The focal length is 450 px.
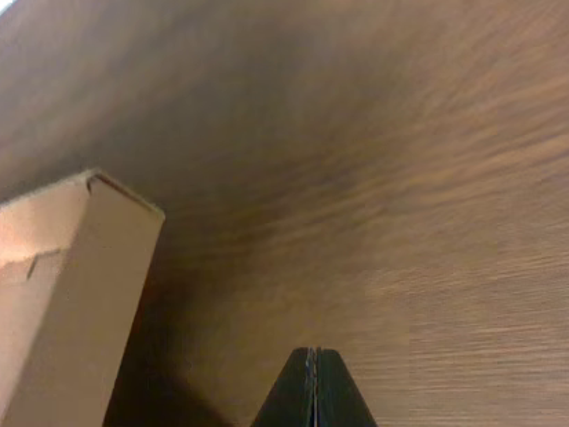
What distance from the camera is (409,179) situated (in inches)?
7.44

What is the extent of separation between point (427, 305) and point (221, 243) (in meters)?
0.118

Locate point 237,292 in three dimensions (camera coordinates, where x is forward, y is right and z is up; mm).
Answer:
(244, -25, -43)

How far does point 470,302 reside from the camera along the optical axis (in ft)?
0.572

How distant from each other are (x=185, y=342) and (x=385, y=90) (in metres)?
0.180

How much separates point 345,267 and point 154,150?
146 mm

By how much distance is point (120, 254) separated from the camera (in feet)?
0.657

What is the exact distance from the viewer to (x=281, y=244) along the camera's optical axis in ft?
0.747

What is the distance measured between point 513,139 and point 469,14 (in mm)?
55

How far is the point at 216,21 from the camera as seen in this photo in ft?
0.828

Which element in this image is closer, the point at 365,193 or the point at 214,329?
the point at 365,193

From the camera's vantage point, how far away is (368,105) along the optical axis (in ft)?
0.655

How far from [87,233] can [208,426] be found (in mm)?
136

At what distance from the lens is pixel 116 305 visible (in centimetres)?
19.4

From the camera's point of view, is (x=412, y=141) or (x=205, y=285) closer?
(x=412, y=141)

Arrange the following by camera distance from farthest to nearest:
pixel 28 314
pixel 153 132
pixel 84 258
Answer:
pixel 153 132 → pixel 28 314 → pixel 84 258

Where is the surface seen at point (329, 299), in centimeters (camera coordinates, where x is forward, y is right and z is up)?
(21.1, 2.2, -4.1)

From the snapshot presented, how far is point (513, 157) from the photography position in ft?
0.541

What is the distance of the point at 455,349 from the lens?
0.178 meters

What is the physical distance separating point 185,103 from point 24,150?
7.25 inches

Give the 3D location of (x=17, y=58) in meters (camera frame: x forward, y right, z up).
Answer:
(0.380, -0.219, 0.128)

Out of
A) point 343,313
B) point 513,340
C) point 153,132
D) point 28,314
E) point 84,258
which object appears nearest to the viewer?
point 513,340

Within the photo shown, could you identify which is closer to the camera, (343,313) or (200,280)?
(343,313)
